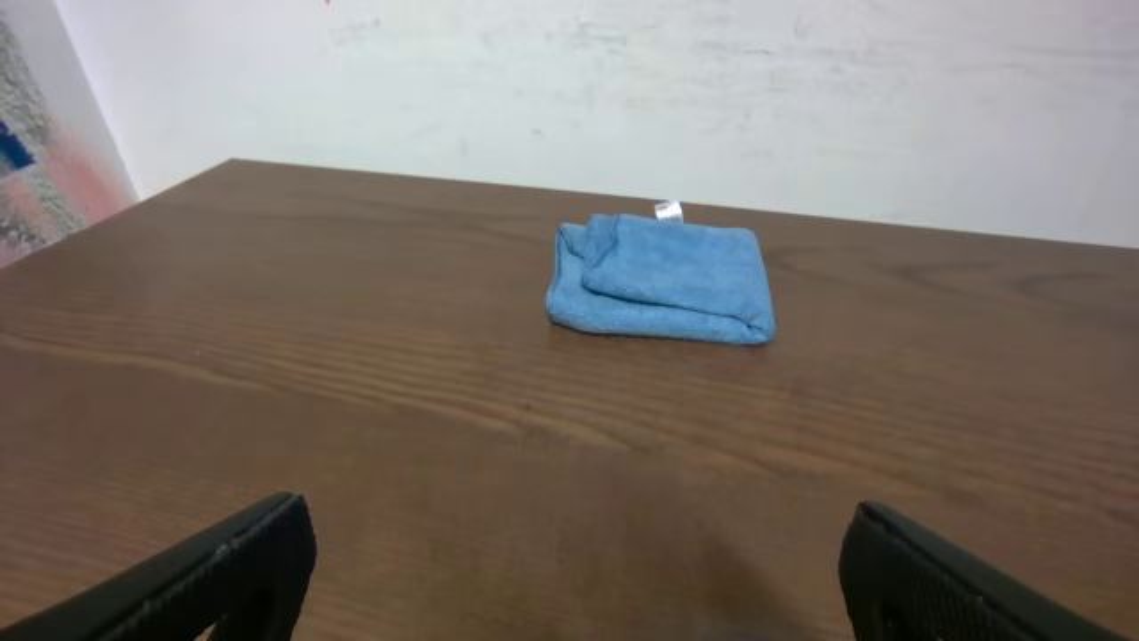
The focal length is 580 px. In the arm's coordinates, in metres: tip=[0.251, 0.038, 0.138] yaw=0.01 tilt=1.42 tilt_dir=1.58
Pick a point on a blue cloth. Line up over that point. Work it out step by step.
Blue cloth: at (654, 278)
Spot straight below the gripper: below the picture
Offset right in the picture ≈ 0.060 m
Offset up in the picture ≈ 0.302 m
Picture right, in the arm's axes = (cos(yaw), sin(yaw)) = (cos(0.01), sin(0.01)) = (1.000, 0.010)
Picture up, in the arm's axes = (-sin(yaw), cos(yaw)) = (-0.010, 1.000)
Move = offset right * picture right + offset up * picture up = 0.060 * (1.000, 0.010) + 0.302 * (-0.010, 1.000) = (0.057, 0.303) m
Goal = tip + move = (0.251, 0.038) + (0.057, 0.303) = (0.308, 0.341) m
Distance to move = sqrt(0.057^2 + 0.303^2) = 0.308 m
Lined up already (within 0.02 m)? 0.308 >= 0.02, so no
